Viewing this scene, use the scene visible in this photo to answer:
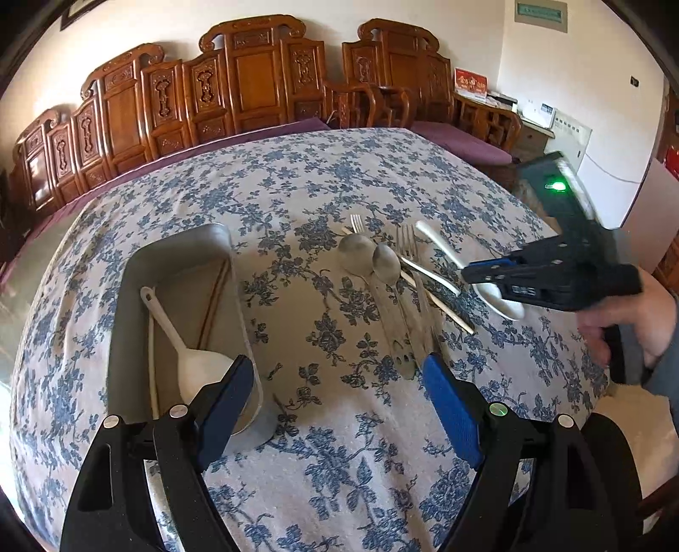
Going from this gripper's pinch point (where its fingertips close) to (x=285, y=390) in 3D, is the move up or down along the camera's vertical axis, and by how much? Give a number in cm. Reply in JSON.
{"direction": "down", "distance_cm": 4.5}

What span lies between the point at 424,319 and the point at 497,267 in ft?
0.28

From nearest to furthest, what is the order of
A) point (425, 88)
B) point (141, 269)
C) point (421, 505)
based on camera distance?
1. point (421, 505)
2. point (141, 269)
3. point (425, 88)

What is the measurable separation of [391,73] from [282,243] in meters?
1.41

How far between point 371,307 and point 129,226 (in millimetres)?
433

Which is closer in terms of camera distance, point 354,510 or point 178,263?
point 354,510

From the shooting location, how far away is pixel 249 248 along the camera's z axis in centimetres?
29.9

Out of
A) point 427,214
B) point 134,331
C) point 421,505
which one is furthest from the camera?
point 427,214

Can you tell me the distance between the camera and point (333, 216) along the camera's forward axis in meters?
0.34

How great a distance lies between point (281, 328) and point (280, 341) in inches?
0.55

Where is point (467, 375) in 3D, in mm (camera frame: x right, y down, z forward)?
(111, 75, 198)

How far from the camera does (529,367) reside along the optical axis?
0.649ft

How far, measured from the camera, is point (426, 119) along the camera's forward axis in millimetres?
1257

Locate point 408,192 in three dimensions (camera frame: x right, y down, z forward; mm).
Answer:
(112, -156, 394)

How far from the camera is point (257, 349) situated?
0.699ft

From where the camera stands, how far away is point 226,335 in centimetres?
22.0

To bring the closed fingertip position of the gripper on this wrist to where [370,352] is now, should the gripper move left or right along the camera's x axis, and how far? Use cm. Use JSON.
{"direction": "right", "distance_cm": 2.7}

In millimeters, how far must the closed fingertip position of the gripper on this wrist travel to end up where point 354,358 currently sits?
84

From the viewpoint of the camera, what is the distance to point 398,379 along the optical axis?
0.20 metres

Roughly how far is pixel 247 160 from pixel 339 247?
0.37m

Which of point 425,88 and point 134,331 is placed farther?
point 425,88

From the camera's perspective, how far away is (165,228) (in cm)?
32.2

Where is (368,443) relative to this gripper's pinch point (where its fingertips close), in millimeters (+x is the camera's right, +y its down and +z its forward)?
(22, 76, 33)

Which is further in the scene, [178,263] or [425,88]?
[425,88]

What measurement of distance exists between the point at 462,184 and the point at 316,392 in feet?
1.50

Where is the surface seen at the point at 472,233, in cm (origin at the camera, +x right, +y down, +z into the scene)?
(19.0, -7.8, 33.0)

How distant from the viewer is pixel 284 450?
159 mm
